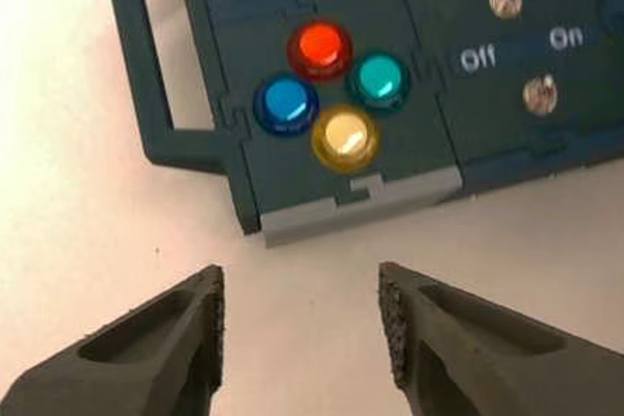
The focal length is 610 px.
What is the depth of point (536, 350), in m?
0.09
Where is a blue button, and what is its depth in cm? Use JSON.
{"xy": [287, 99], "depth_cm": 29.8}
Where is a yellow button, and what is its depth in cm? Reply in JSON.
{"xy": [345, 137], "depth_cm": 29.4}
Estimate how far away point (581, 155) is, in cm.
29.9
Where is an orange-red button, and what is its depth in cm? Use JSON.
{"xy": [319, 42], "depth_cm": 30.3}
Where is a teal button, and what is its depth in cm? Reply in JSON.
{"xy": [381, 75], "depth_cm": 29.9}
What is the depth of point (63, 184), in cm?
39.2
